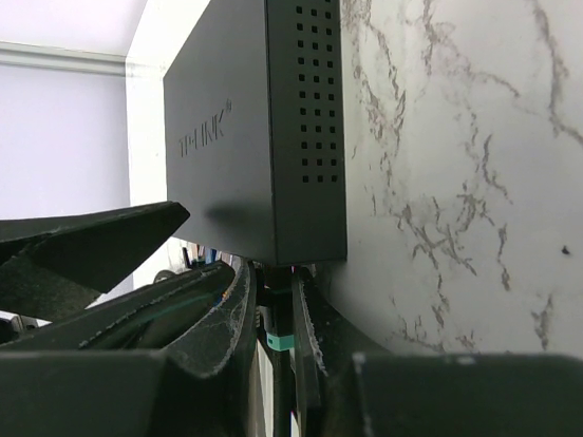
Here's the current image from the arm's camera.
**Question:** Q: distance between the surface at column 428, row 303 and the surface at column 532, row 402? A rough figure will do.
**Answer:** Close to 70 millimeters.

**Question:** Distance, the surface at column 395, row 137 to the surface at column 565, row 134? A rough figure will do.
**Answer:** Somewhere around 43 millimeters.

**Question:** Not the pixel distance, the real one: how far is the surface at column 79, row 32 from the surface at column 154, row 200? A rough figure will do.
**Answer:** Roughly 325 millimeters.

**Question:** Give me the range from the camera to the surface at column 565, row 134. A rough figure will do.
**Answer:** The camera is 71 millimeters from the surface at column 565, row 134.

